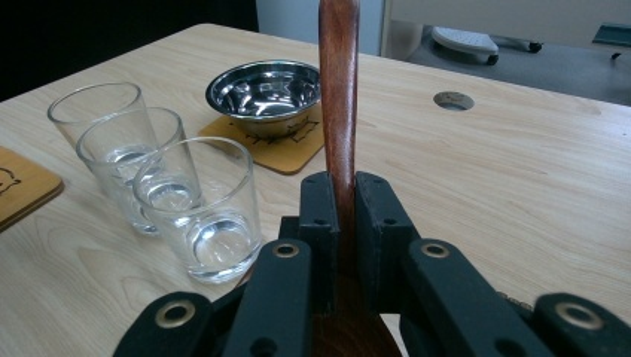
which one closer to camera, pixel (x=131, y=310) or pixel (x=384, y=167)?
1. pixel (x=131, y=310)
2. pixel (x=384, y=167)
1
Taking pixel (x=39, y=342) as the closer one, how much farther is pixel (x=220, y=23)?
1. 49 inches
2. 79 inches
1
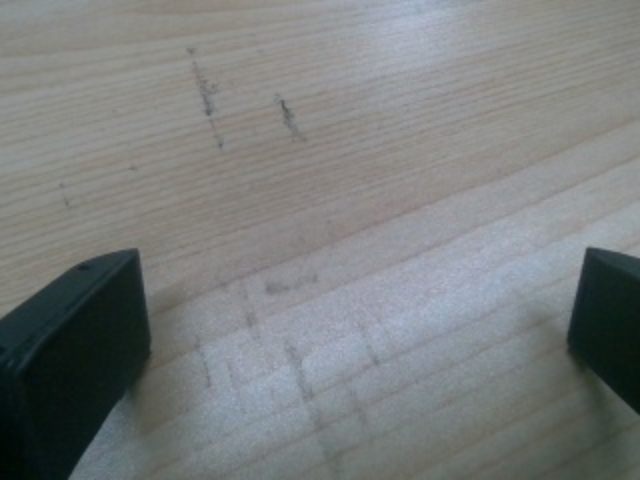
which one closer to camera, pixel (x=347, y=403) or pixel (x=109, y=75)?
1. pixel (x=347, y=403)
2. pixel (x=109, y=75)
1
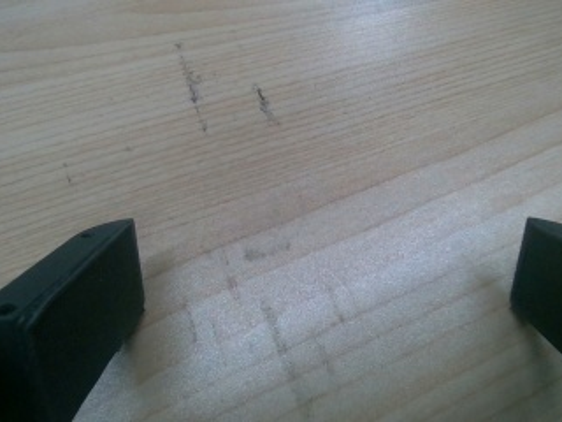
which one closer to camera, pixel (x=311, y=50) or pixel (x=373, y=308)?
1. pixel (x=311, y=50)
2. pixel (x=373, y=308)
2
